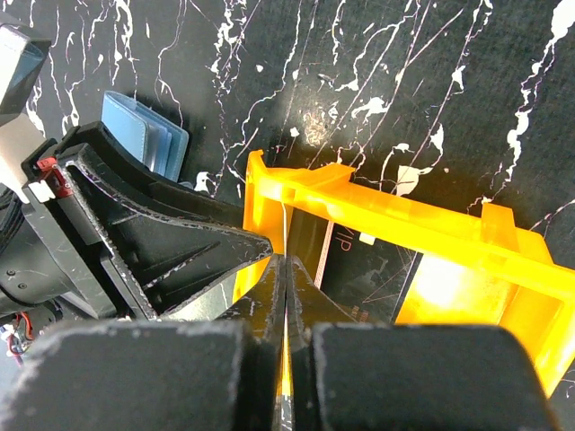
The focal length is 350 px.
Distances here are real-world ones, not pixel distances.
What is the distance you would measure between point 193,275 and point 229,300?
10.5 cm

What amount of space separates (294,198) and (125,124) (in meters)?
0.175

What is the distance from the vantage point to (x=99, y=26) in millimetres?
285

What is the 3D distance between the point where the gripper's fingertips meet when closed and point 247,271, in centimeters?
9.4

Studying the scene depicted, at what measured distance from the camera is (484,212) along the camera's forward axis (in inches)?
7.30

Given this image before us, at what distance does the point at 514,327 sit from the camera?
0.177m

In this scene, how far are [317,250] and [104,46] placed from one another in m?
0.243

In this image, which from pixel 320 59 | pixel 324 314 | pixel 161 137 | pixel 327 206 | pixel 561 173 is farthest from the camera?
pixel 161 137

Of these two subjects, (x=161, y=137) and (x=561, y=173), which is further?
(x=161, y=137)

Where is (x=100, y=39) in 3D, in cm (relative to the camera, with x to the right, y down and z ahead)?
(-15.8, -15.0, 28.8)

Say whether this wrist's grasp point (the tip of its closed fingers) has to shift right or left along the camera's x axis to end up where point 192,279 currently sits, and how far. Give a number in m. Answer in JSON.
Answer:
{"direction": "left", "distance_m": 0.058}

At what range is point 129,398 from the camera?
1.19 inches

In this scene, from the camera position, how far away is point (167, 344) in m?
0.033

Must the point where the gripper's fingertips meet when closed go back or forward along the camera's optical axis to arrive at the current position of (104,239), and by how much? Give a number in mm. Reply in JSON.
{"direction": "forward", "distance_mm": 19}

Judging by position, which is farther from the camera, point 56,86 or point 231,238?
point 56,86

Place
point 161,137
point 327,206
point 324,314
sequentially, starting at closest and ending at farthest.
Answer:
point 324,314 → point 327,206 → point 161,137

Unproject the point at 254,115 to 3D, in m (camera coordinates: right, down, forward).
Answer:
(-0.026, -0.073, 0.247)

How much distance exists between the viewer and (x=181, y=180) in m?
0.293

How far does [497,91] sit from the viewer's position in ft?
0.599

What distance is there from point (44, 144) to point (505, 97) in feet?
0.779

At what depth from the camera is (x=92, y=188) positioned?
0.533 ft

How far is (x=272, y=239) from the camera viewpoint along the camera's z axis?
22.8 centimetres

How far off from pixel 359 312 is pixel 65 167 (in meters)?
0.199

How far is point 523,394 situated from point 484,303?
0.198 meters

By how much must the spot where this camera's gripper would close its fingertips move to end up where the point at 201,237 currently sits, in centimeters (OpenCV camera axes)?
(-4.9, -0.9, 5.1)

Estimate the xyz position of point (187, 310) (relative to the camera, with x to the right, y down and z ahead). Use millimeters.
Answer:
(-99, 87, 336)

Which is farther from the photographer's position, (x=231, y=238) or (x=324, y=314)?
(x=231, y=238)
